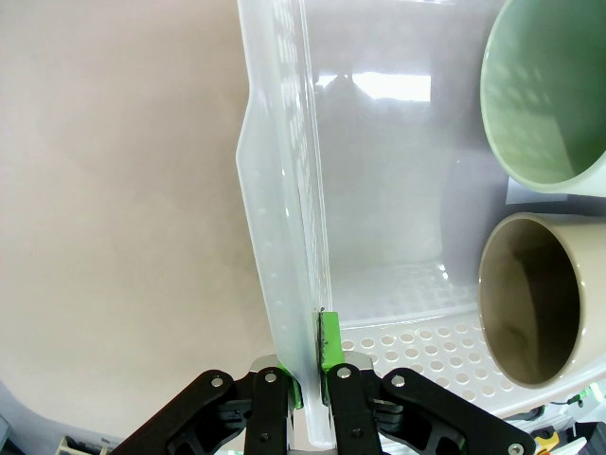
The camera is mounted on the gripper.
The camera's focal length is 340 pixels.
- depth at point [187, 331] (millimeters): 213
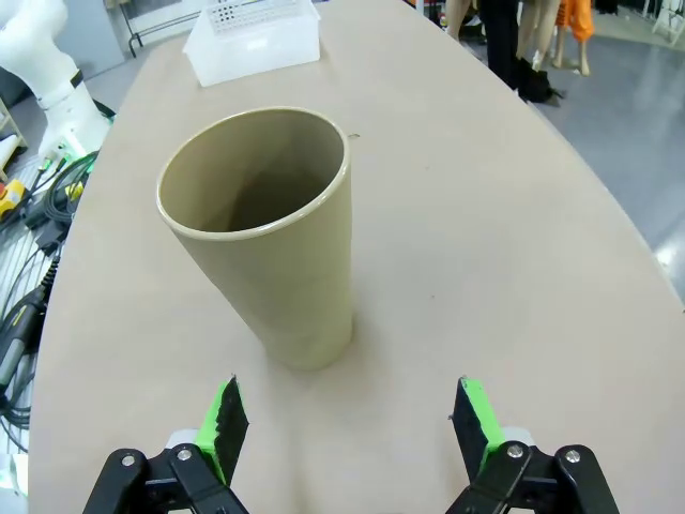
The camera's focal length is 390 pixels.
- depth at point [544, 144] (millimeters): 385
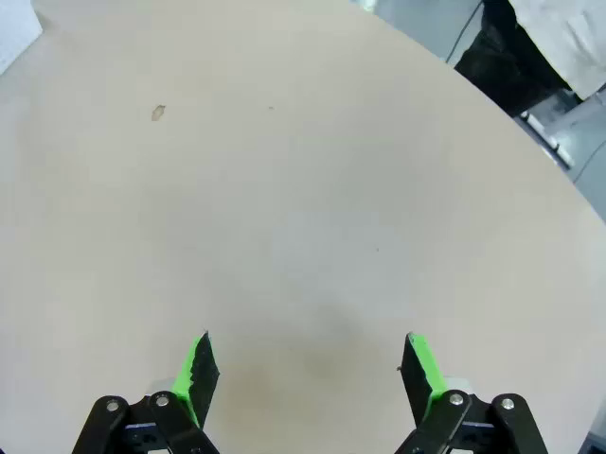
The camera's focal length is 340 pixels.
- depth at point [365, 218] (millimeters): 268
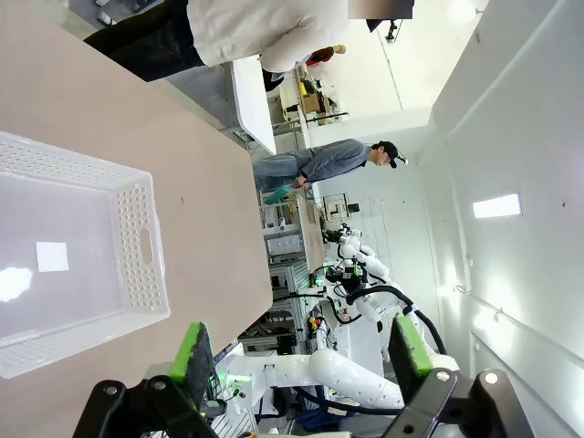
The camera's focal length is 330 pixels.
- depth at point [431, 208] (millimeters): 4765
